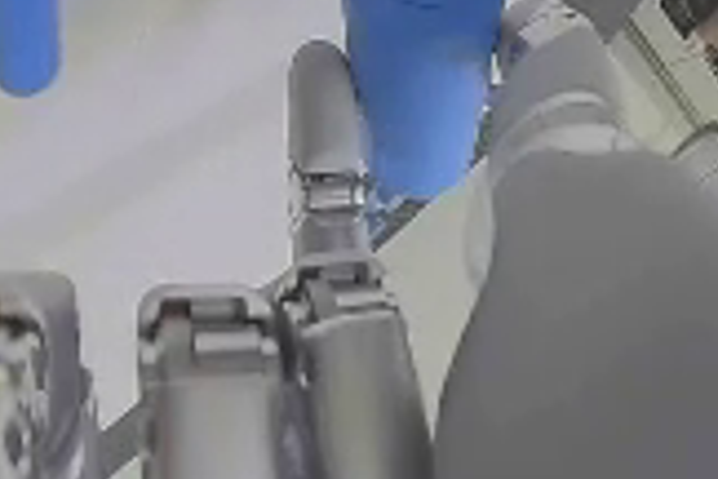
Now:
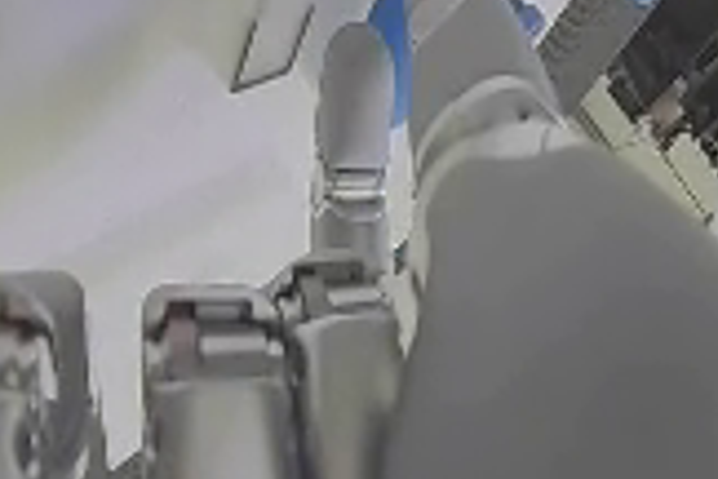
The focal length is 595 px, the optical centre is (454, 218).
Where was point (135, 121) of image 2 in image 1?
out of view
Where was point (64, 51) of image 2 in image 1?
out of view
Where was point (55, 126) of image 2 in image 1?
out of view
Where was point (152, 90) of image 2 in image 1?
out of view
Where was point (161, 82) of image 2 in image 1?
out of view
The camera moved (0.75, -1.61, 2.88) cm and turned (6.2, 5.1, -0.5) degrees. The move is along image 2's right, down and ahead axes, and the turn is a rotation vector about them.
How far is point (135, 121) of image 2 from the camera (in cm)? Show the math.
Match in image 1: out of view, so can't triangulate
Depth by eye ≈ 13.0 cm
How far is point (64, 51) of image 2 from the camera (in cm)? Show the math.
Match in image 1: out of view, so can't triangulate
Depth by eye ≈ 9.9 cm
